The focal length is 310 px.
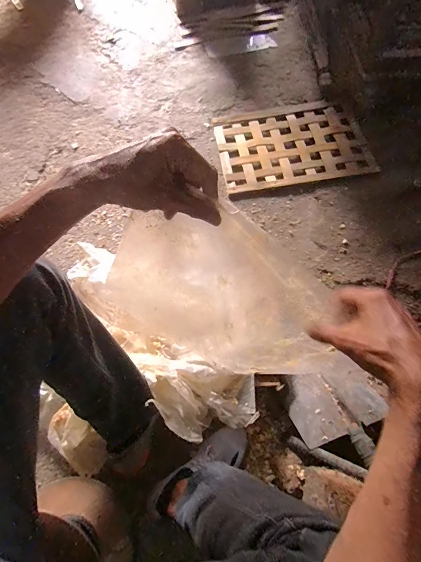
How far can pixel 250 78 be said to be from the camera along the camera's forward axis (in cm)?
118.7

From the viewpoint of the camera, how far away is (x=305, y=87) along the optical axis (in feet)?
3.92

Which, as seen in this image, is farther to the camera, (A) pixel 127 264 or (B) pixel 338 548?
(A) pixel 127 264

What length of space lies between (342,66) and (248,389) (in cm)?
126.1

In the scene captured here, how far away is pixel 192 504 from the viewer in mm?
561

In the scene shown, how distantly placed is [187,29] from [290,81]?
1.672ft

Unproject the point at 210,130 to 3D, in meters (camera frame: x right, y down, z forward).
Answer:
(0.001, -0.555, 1.133)

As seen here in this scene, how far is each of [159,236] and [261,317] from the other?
0.606 feet

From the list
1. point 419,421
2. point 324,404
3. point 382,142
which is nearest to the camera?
point 419,421

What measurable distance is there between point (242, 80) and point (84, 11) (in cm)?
81.2

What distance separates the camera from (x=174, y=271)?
40.5cm

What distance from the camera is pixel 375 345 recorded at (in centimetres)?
28.8

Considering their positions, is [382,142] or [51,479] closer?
[51,479]

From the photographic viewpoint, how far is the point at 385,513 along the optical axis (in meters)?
0.24

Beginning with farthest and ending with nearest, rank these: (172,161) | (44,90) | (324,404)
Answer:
(44,90) > (324,404) > (172,161)

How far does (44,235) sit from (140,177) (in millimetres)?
119

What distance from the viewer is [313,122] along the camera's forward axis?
1136 mm

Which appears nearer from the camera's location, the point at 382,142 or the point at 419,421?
the point at 419,421

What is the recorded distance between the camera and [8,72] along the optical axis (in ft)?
4.10

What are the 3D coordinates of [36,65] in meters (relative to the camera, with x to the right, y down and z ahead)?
(-0.711, -0.877, 1.251)

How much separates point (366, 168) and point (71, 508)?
1.30 m

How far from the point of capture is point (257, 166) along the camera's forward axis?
107.6 cm

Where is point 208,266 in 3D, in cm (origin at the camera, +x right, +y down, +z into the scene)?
(-0.2, -1.9, 39.9)
